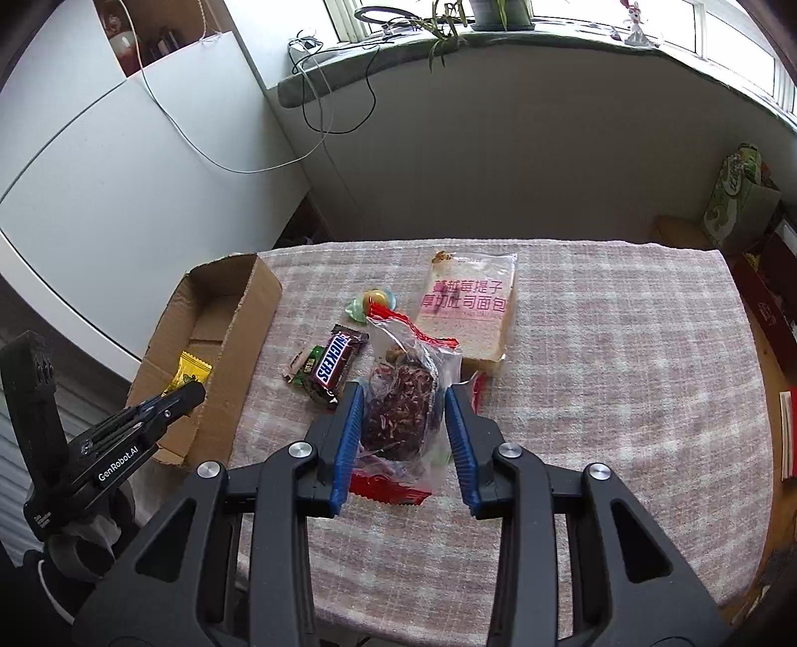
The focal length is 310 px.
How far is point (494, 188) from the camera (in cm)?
66.0
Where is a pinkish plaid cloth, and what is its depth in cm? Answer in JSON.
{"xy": [632, 367], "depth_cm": 21.3}
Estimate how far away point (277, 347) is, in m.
0.33
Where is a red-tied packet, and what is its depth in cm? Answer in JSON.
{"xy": [402, 457], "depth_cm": 10.6}
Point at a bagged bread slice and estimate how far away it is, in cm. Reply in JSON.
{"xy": [468, 290], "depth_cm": 25.5}
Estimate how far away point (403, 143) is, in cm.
61.3
